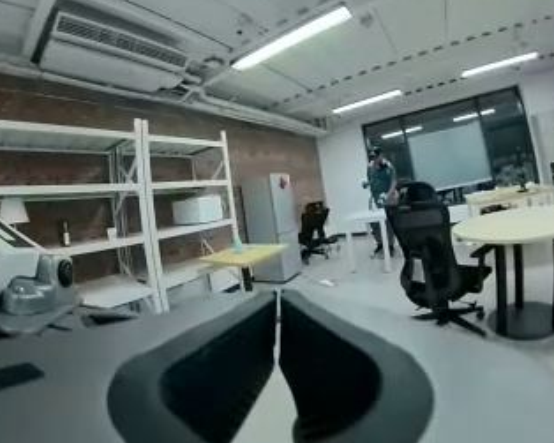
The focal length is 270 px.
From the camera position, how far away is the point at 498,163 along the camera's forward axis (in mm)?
4514

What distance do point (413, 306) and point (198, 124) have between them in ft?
11.089

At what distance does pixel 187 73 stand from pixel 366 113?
13.733ft

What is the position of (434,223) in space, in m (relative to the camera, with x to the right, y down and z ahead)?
(0.949, 0.039, 1.499)

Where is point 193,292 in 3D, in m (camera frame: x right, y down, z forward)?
(-1.009, 0.878, 3.229)

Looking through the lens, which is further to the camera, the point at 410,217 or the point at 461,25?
the point at 461,25

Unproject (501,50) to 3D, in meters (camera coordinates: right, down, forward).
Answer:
(3.408, -2.363, 2.730)

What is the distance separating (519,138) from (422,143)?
2.093 metres

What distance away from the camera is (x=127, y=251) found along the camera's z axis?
252.3 cm

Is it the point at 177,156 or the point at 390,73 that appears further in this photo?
the point at 390,73

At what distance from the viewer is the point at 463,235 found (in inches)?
62.23

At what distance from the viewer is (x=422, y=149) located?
5319 millimetres

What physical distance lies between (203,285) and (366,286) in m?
1.976

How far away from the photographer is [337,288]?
10.812 feet

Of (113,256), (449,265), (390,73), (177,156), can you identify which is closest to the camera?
(449,265)

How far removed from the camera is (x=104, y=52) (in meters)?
1.787

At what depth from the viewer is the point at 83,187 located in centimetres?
168.1

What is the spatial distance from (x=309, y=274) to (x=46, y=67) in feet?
13.371

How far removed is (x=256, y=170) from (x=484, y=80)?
5.077m

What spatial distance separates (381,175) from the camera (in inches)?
156.04

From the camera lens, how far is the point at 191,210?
2646mm

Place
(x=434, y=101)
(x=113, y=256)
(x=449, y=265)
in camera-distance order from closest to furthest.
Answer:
1. (x=449, y=265)
2. (x=113, y=256)
3. (x=434, y=101)

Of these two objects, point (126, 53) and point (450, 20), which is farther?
point (450, 20)
